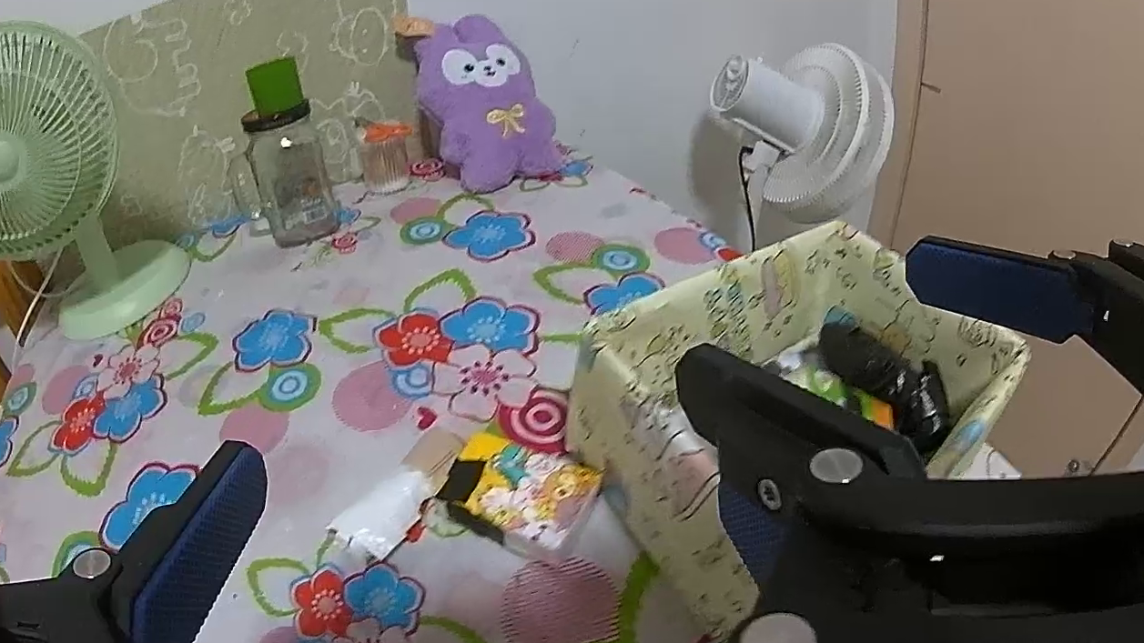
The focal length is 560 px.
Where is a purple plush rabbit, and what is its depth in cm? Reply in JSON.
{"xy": [475, 81], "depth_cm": 58.2}
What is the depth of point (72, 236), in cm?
40.4
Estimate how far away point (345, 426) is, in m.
0.34
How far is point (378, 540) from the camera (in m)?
0.26
